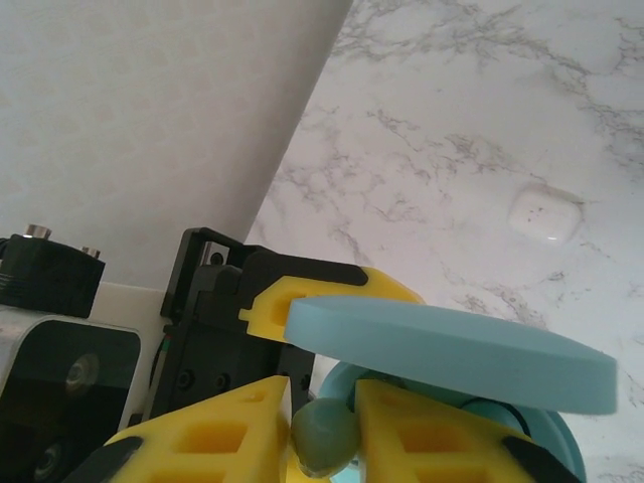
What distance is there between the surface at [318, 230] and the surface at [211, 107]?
26.6 centimetres or so.

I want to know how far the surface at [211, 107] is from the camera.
Looks like 63.2 centimetres.

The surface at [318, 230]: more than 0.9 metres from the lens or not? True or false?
false

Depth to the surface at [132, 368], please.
About 10.5 centimetres.

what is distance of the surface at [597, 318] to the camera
Around 33.6 centimetres.

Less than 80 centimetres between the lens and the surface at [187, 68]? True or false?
true

